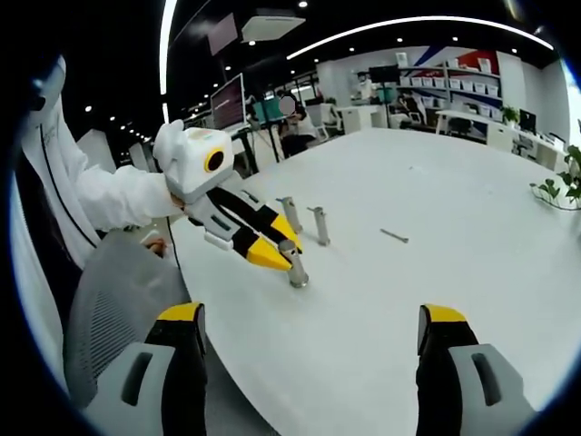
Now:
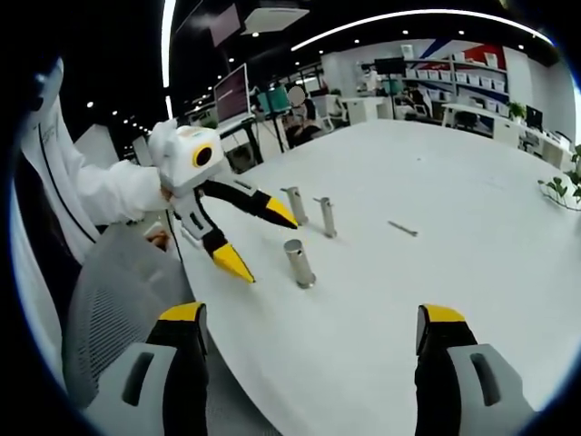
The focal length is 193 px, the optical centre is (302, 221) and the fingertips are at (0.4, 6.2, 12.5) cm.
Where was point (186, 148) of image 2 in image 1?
[197, 151]
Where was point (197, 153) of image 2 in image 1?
[209, 156]
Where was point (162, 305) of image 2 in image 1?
[160, 309]
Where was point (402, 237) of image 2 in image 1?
[395, 244]
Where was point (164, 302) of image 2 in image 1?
[162, 306]
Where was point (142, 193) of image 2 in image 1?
[149, 199]
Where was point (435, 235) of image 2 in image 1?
[427, 241]
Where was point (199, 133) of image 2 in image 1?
[210, 135]
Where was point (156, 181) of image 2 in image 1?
[163, 187]
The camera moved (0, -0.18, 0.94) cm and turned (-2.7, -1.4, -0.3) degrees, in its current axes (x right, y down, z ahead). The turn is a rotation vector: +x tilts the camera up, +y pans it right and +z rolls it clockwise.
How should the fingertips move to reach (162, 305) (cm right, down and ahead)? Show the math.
Same point in image 1: (160, 309)
Lens distortion: too large to triangulate
Depth by eye: about 19.7 cm
Right of the camera: about -19.7 cm
Down from the camera: about 11.7 cm
From the fingertips = (right, down, depth) - fingertips = (-19.7, 11.7, 19.7) - (0.4, 6.2, 12.5) = (-20.1, 5.5, 7.2) cm
Would closing now pinch that exact spot? no
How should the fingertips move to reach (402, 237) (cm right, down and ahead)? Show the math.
Same point in image 1: (395, 244)
Lens distortion: small
With the camera's turn undone = (395, 244) rotated by (2.7, 1.4, 0.3) degrees = (400, 236)
Shift in x = 400 - 402 = -2 px, too small to triangulate
Depth by eye: about 25.2 cm
Right of the camera: about 14.5 cm
Down from the camera: about 2.3 cm
From the fingertips = (right, down, depth) - fingertips = (14.5, 2.3, 25.2) - (0.4, 6.2, 12.5) = (14.1, -3.9, 12.7) cm
Would closing now pinch that exact spot? no
